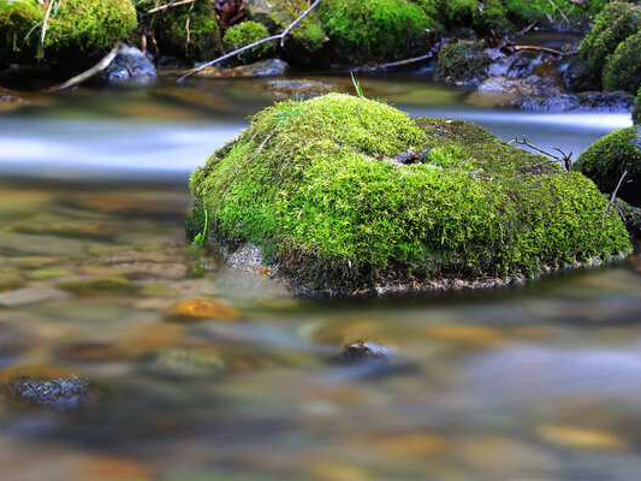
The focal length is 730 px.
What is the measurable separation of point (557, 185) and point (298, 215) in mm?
1431

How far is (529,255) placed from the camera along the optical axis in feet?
11.6

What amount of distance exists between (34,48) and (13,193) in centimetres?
419

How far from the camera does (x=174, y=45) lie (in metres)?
10.2

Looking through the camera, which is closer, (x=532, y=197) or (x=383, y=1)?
(x=532, y=197)

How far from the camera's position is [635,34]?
311 inches

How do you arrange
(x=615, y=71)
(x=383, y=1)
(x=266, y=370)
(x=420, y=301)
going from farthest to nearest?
(x=383, y=1)
(x=615, y=71)
(x=420, y=301)
(x=266, y=370)

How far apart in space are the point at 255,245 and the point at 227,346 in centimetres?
81

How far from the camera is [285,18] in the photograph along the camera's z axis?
35.2 feet

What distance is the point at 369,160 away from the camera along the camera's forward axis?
3.46m

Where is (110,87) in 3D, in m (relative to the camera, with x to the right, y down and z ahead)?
(-2.54, -1.85, 8.86)

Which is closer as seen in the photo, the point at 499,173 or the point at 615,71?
the point at 499,173

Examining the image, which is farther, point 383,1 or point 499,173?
point 383,1

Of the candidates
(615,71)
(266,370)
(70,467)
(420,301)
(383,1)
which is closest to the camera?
(70,467)

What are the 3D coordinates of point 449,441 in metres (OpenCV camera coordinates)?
(0.40, 0.63, 2.28)

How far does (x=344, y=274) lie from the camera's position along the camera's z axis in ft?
10.8

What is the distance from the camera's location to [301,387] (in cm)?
260

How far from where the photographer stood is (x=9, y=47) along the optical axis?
8.43 m

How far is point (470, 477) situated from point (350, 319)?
1104mm

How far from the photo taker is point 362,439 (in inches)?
89.4

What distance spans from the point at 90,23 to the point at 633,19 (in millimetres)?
6196

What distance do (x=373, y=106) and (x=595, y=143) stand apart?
179cm

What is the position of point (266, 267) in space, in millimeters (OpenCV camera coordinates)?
(-257, 129, 3484)
